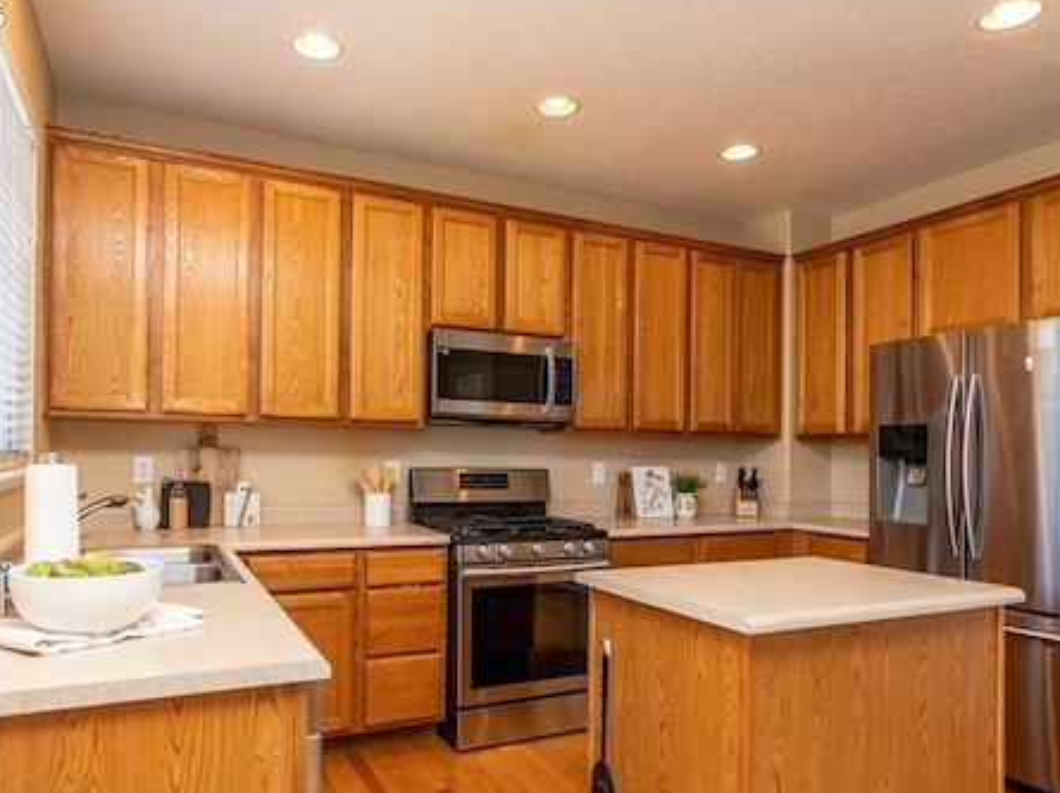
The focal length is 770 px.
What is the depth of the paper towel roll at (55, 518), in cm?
159.8
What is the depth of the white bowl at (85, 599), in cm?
123.9
